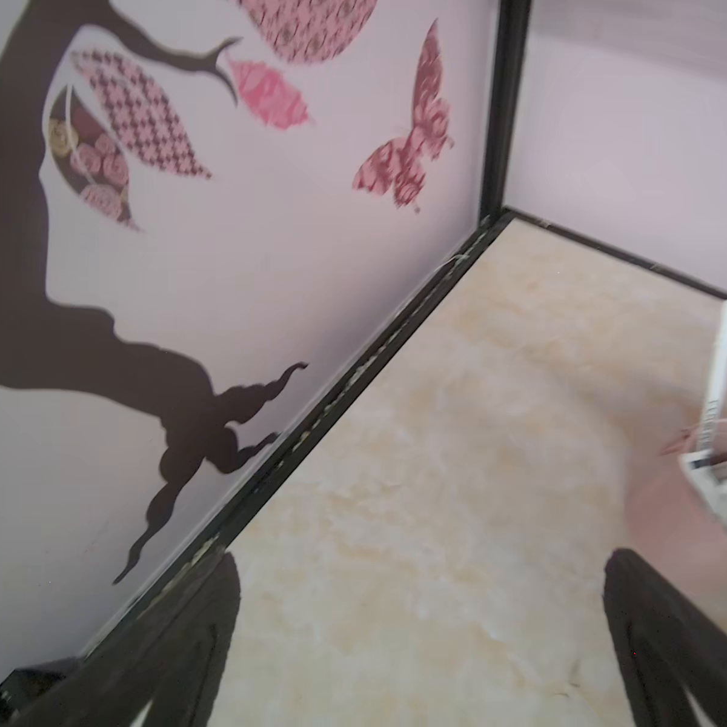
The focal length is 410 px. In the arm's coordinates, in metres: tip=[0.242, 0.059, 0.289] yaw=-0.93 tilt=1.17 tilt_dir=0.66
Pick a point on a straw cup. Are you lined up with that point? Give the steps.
Straw cup: pixel (658, 515)
Going straight down, the gripper lands at: (429, 673)
Gap right in the picture ≈ 0.186 m
Gap up in the picture ≈ 0.089 m
Picture right, in the arm's axes = (cos(yaw), sin(yaw)) = (cos(-0.93), sin(-0.93)) = (0.598, -0.802)
Picture up, in the arm's axes = (-sin(yaw), cos(yaw)) = (0.802, 0.598)
Move = gap right · picture right + gap up · picture up = 0.186 · (0.598, -0.802) + 0.089 · (0.802, 0.598) = (0.183, -0.096) m
Target = tip + move = (0.242, 0.059) + (0.183, -0.096) = (0.425, -0.037) m
Distance to move = √(0.183² + (-0.096)²) = 0.207 m
Lined up (within 0.02 m)? 0.207 ≥ 0.02, so no
